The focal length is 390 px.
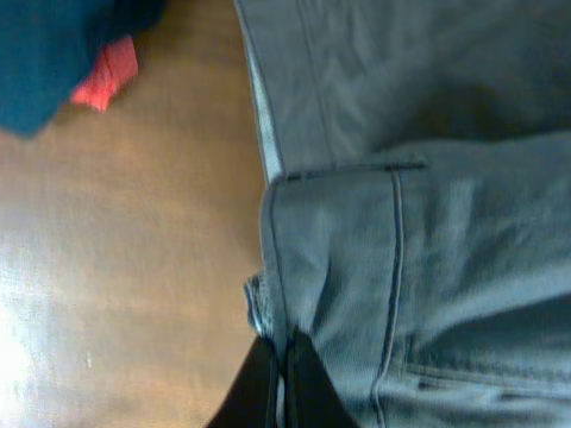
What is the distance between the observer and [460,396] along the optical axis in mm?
254

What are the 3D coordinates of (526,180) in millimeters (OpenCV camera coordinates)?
(158, -22, 251)

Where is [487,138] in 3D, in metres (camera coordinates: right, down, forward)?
(0.139, -0.052, 0.264)

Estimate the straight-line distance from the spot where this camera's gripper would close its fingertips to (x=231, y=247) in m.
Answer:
0.173

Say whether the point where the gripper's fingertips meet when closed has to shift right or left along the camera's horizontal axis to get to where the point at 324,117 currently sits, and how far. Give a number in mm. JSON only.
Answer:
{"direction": "right", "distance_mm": 26}

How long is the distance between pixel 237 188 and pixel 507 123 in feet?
0.622

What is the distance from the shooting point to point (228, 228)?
26.3cm

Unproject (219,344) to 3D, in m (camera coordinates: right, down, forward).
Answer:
(-0.047, 0.092, 0.273)

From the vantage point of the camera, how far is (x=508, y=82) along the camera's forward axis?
0.259m

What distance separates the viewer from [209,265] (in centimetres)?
26.5

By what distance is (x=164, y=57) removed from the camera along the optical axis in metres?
0.243

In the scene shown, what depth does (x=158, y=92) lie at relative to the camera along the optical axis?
0.806 feet

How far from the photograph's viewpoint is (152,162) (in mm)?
251

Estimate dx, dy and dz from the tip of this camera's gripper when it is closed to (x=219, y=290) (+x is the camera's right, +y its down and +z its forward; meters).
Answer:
(-0.045, 0.019, 0.173)

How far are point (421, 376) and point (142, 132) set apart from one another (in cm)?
24.1

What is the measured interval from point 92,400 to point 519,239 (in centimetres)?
30.9

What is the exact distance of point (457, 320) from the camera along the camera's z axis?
25.0cm

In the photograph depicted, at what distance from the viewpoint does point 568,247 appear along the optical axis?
0.810 feet

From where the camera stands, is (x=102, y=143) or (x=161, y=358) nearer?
(x=102, y=143)

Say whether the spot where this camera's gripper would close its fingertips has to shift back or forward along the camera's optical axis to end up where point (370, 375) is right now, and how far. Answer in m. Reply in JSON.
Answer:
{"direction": "forward", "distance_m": 0.150}

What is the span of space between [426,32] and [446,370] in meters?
0.223

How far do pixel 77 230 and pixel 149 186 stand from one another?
0.181ft

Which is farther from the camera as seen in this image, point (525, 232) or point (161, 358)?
point (161, 358)

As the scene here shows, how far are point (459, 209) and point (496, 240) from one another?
0.031 m
